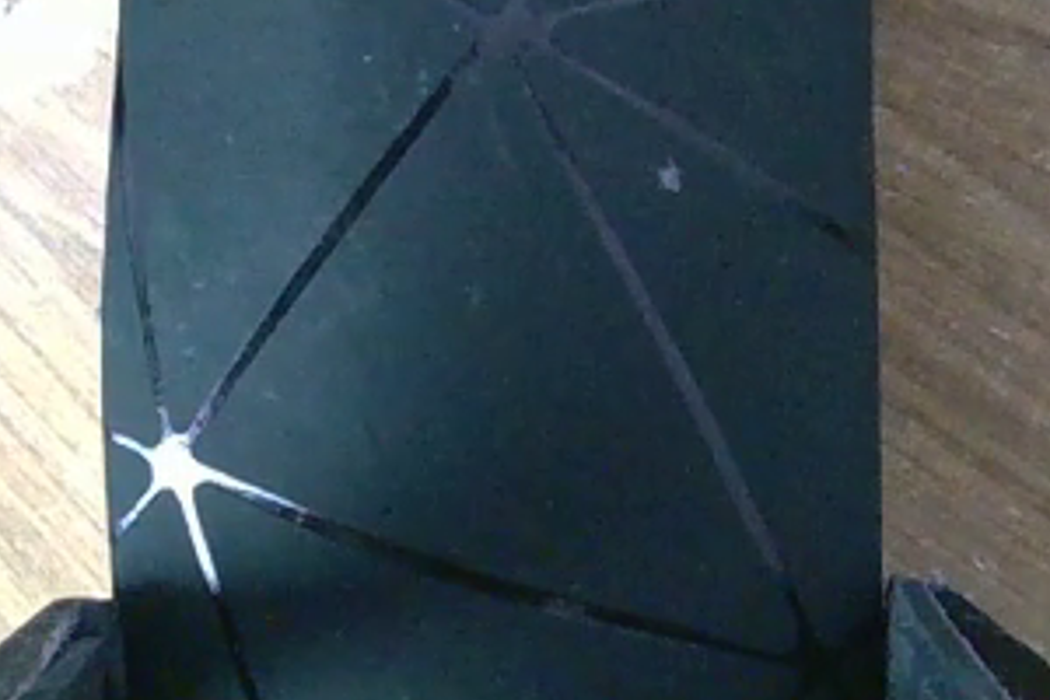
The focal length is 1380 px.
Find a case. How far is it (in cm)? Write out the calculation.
Position in the image: (491, 54)
Opposite edges: (111, 197), (870, 188)
Span in pixels = √((870 − 111)² + (197 − 188)²) = 759 px
Physical span ≈ 5.0 cm
Depth = focal length × physical span / span in pixels = 1380 × 5.0 / 759 = 9.1 cm
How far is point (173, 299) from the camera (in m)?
0.09
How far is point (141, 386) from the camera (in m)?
0.09
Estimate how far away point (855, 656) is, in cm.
8.3
